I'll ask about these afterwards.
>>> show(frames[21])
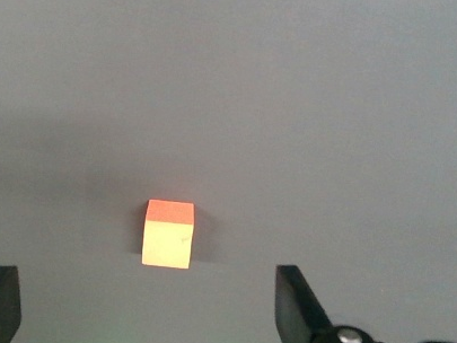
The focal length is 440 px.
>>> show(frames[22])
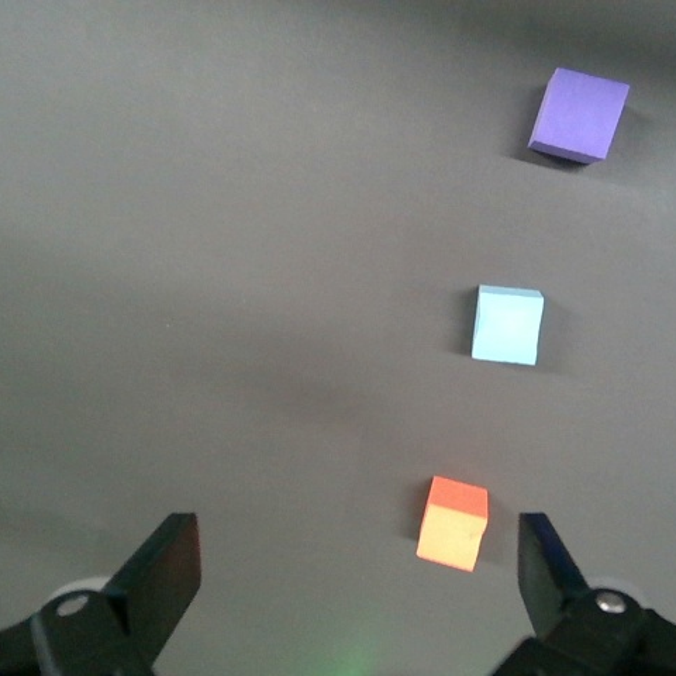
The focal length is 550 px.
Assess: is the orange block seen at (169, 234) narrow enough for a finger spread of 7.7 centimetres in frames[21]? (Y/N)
Y

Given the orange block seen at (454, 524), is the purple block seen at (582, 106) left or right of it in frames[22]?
right

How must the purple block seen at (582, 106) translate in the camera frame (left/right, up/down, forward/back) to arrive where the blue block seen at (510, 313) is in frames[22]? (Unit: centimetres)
left: 5.1; down: 17.0; forward: 4.2

